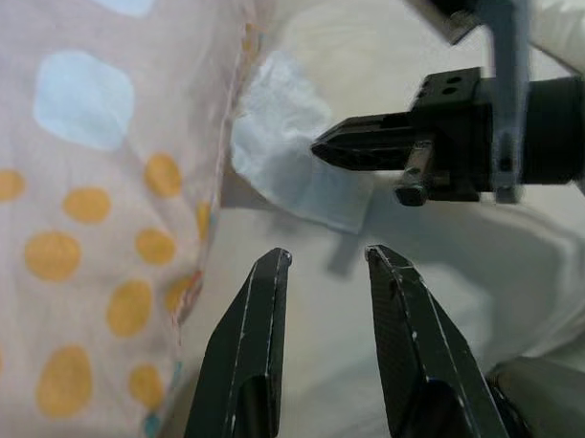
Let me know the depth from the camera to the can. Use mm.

I can't spot any can.

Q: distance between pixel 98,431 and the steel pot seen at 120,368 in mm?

I can't answer that: there isn't a steel pot in the photo.

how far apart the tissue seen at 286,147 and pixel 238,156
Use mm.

Approximately 32mm.

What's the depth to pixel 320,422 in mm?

Approximately 185mm.

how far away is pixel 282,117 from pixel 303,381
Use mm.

Approximately 167mm.

